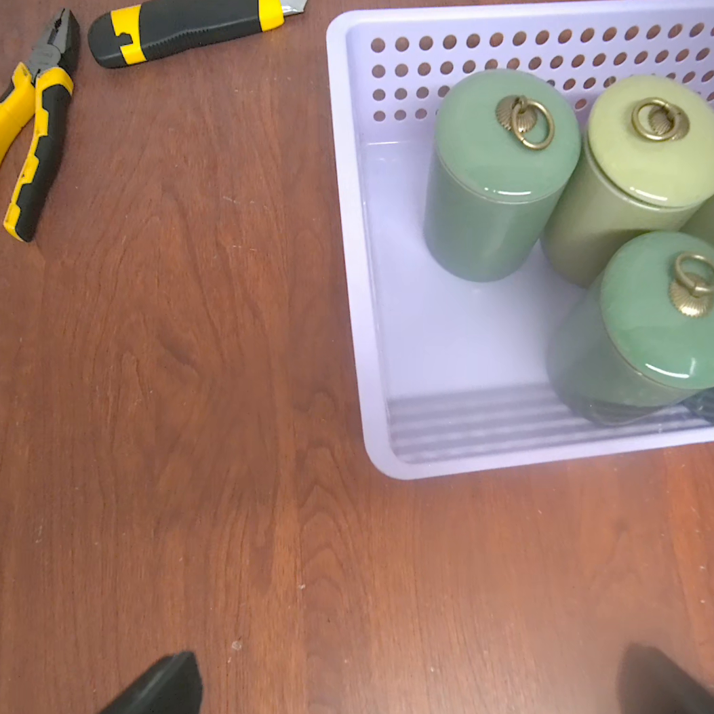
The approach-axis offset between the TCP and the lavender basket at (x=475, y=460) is 111 millimeters.
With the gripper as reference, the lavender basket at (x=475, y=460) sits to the right.
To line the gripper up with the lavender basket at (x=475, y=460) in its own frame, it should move 28 millimeters right and 25 millimeters down.
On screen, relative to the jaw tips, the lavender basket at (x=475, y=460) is higher.
